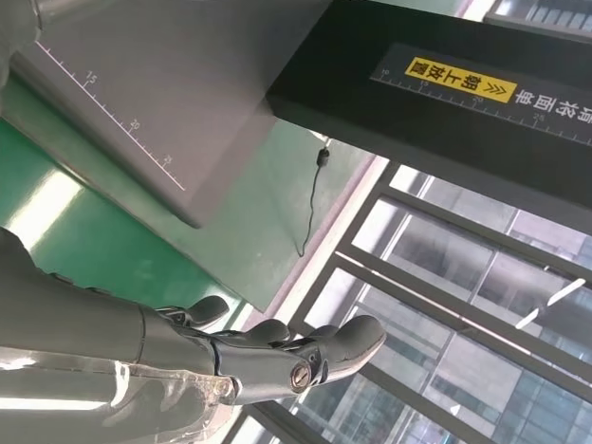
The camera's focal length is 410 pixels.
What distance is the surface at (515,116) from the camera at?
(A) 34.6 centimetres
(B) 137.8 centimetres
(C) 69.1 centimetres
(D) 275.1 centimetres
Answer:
A
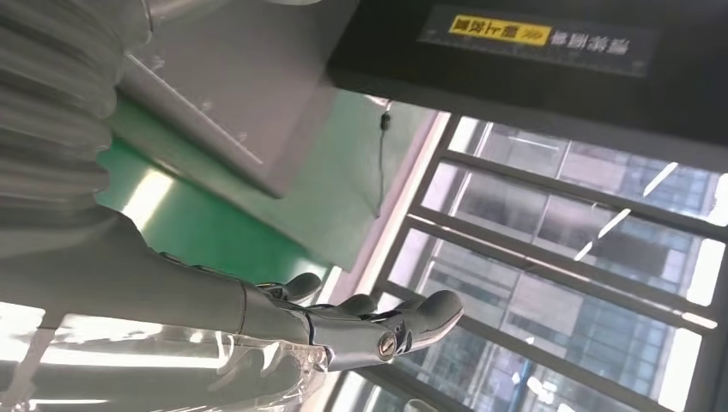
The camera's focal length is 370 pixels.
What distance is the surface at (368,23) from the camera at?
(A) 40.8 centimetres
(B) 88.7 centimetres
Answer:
A
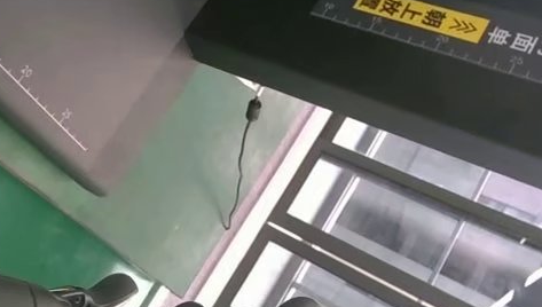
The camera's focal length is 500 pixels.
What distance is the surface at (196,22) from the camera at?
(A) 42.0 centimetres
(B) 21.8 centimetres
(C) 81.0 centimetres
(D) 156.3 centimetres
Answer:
A
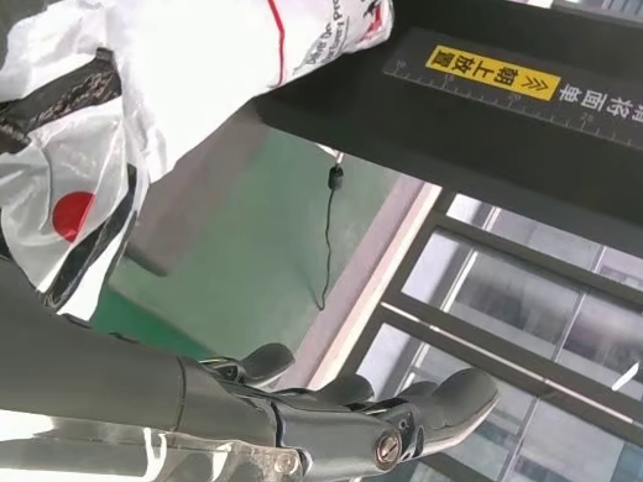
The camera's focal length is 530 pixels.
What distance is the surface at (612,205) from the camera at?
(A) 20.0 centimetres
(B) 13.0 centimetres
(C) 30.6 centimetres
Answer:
C
